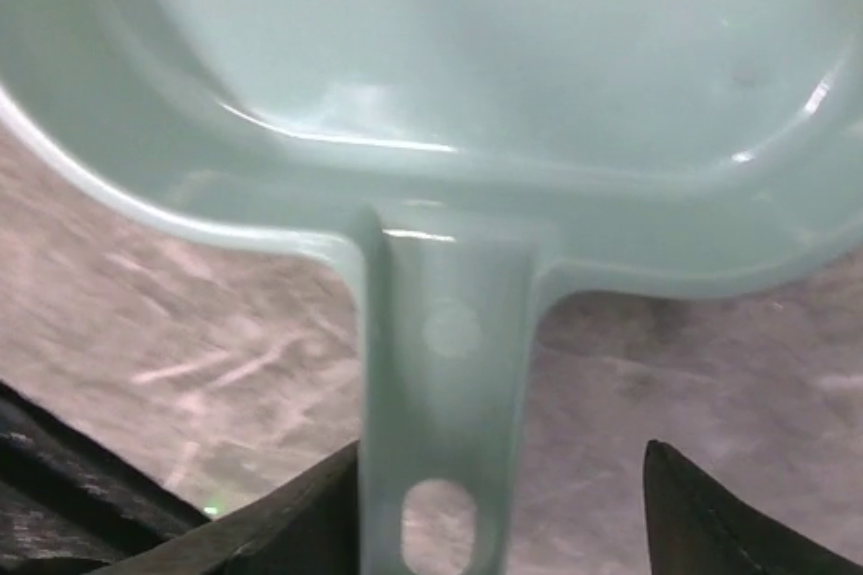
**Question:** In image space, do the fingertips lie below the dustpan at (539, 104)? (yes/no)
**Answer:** yes

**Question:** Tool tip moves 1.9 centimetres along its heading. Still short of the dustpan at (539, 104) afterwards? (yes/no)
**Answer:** yes

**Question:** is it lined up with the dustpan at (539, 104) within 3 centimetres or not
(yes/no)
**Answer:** no

